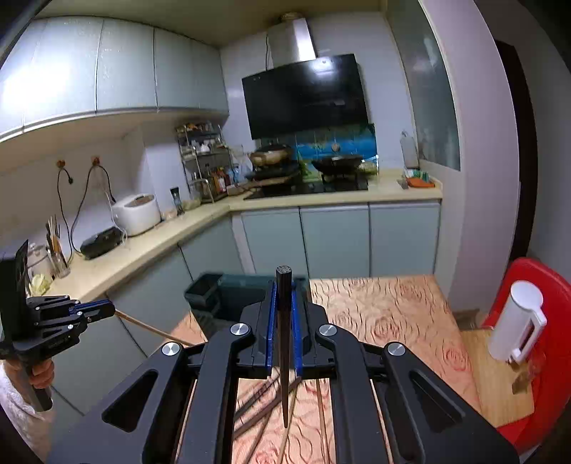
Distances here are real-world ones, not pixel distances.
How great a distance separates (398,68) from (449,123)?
0.852 meters

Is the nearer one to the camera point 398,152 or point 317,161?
point 317,161

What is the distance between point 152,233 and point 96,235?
34.1cm

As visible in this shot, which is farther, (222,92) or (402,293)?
(222,92)

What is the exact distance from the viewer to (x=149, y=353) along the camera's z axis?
700mm

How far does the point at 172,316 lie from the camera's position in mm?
860

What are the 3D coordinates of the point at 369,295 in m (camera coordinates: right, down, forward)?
(0.211, 0.152, 0.497)

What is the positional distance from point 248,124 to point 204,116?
37.2 centimetres

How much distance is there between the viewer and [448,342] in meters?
0.295

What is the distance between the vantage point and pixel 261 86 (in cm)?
133.9

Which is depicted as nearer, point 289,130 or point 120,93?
point 120,93

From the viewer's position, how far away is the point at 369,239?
1.098m

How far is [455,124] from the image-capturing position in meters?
0.574

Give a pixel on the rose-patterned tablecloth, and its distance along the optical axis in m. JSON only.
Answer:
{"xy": [385, 314], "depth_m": 0.424}

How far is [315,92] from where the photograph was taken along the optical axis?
4.125 feet

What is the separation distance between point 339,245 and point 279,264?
39.9 centimetres

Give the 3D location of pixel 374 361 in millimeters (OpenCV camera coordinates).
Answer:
(33, 46, 65)

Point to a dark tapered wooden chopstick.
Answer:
[284, 343]

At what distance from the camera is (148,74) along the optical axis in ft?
2.755
